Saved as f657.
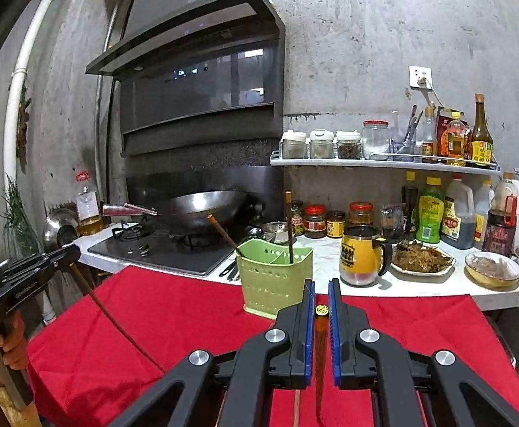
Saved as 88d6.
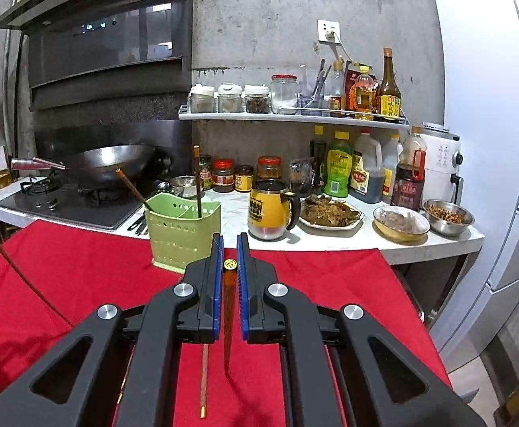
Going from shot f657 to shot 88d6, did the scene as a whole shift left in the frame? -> Yes.
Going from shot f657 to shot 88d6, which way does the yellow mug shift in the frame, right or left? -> Left.
